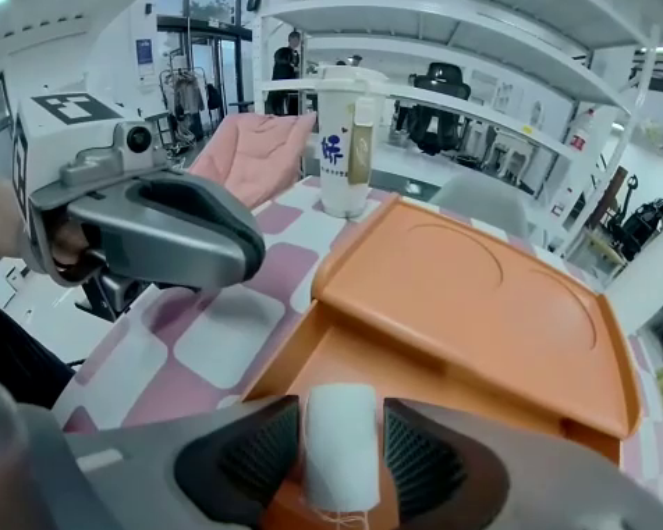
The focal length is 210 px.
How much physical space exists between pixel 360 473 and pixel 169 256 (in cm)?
12.4

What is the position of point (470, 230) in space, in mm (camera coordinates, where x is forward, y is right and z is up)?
(175, 128, 36)

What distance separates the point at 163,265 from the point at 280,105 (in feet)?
8.327

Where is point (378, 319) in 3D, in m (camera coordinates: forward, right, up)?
(0.103, 0.024, -0.027)

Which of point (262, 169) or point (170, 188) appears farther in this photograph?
point (262, 169)

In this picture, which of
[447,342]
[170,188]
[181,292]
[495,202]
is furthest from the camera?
[495,202]

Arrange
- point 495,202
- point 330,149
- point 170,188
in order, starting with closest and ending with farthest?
point 170,188
point 330,149
point 495,202

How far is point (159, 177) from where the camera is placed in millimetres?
112

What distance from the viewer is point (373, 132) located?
9.37 inches

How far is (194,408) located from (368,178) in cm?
30.7

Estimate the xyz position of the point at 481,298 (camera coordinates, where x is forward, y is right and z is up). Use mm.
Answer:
(115, 95, -19)

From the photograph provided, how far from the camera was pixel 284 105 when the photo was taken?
196.8 cm

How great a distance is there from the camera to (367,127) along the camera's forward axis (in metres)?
0.226

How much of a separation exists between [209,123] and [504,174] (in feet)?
19.741

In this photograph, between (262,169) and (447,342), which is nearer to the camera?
(447,342)

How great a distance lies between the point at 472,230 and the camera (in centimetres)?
17.4

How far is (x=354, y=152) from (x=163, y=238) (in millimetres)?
229

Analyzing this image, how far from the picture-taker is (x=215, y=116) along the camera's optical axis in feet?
13.237

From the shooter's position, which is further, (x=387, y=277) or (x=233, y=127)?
(x=233, y=127)

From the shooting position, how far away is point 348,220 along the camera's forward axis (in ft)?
1.034

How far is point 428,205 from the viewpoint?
38.3cm

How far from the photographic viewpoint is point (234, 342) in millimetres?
159
